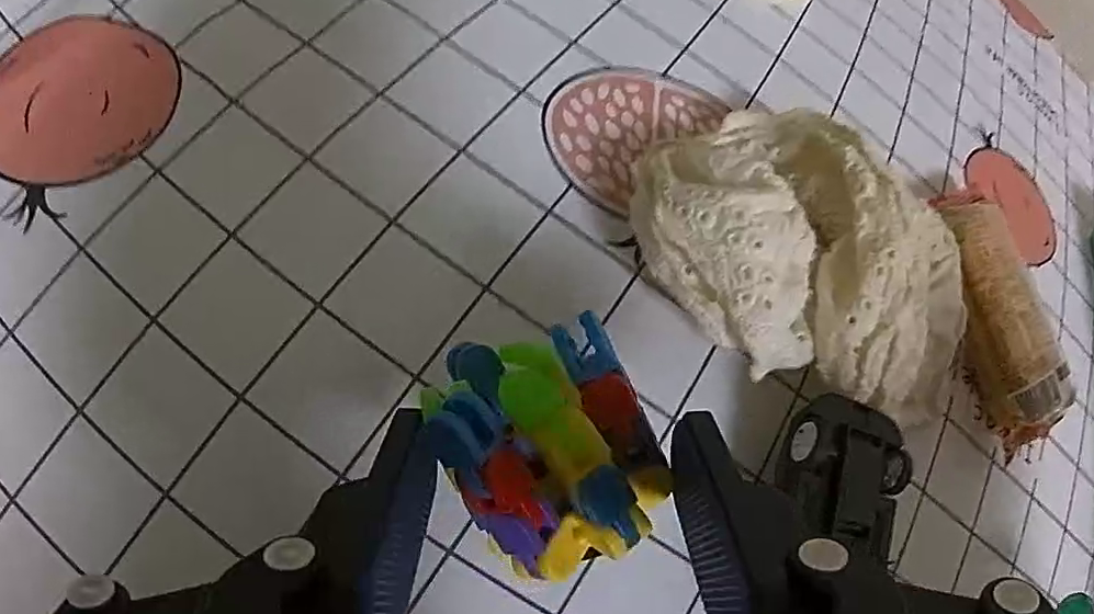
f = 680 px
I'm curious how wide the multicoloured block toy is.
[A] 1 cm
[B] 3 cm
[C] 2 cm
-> [B] 3 cm
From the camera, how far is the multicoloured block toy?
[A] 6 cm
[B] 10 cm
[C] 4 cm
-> [B] 10 cm
